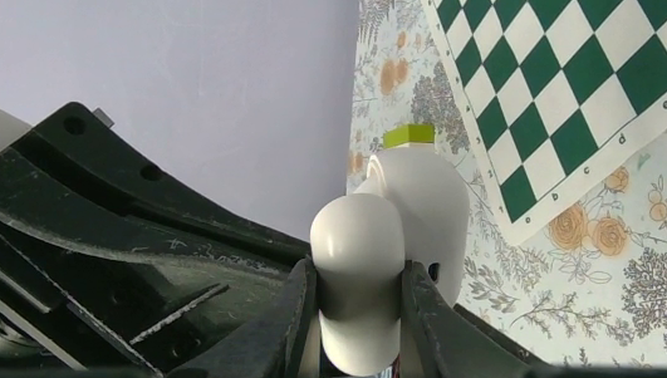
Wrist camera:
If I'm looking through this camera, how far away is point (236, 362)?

8.0 cm

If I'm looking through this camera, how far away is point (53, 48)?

76.6 cm

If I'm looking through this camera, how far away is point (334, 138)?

91.9 cm

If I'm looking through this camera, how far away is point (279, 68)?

86.8 cm

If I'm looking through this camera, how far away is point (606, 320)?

36.5 cm

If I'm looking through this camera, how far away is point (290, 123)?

89.0 cm

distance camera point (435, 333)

9.1 cm

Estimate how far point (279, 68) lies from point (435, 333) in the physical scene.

81.2 cm

